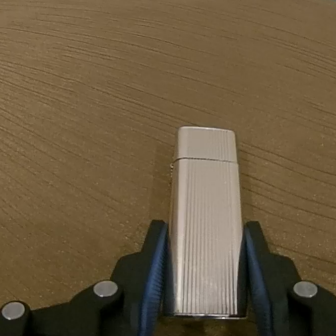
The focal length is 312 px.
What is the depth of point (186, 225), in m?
0.109
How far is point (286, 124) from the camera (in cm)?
16.9
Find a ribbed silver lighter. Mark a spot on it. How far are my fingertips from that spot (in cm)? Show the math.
Where the fingertips would meet: pixel (208, 233), depth ≈ 12.9 cm
Ribbed silver lighter: pixel (205, 203), depth ≈ 11.6 cm
Ahead = object depth - fingertip depth = 11.6 - 12.9 = -1.3 cm
Right of the fingertips ≈ -0.1 cm
Down from the fingertips ≈ -1.5 cm
Straight-line distance = √(ahead² + right² + down²) = √((-1.3)² + (-0.1)² + (-1.5)²) = 2.0 cm
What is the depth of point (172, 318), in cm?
9.1
